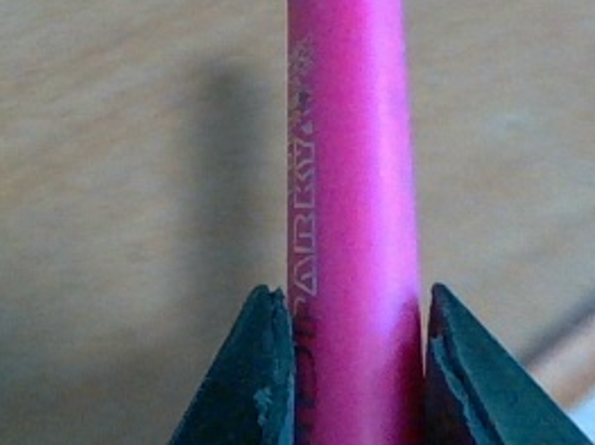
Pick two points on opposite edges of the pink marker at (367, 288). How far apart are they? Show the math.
True size ≈ 1.5 cm
Edge pixels: (288, 288), (419, 288)
Apparent size = 419 - 288 = 131 px
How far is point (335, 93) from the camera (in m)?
0.113
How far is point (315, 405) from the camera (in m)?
0.091
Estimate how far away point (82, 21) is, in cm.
20.2
